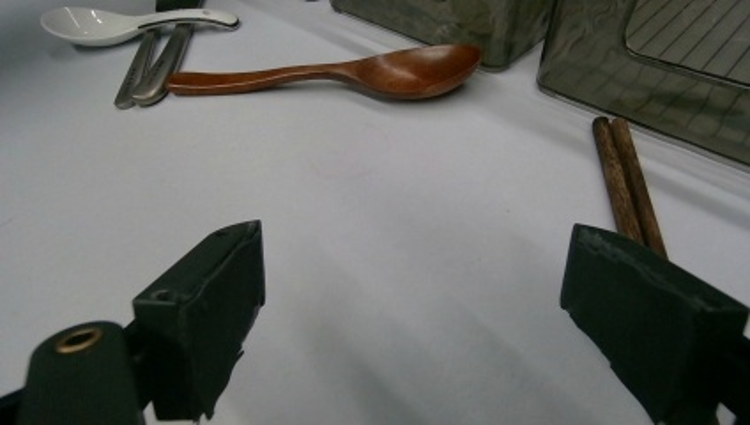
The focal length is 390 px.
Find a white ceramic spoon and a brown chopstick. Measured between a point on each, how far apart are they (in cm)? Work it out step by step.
White ceramic spoon: pixel (89, 27), depth ≈ 27.5 cm
Brown chopstick: pixel (634, 213), depth ≈ 14.1 cm
Offset across the image ≈ 32.9 cm
Depth offset = 27.5 − 14.1 = 13.4 cm
Distance = √(offset across the image² + depth offset²) = √(32.9² + 13.4²) = 35.5 cm
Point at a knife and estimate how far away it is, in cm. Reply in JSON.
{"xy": [149, 92], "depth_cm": 22.4}
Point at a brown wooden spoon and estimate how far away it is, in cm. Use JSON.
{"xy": [420, 73], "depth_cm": 19.2}
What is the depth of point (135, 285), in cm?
14.8
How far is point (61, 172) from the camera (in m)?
0.198
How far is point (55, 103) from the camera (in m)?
0.242
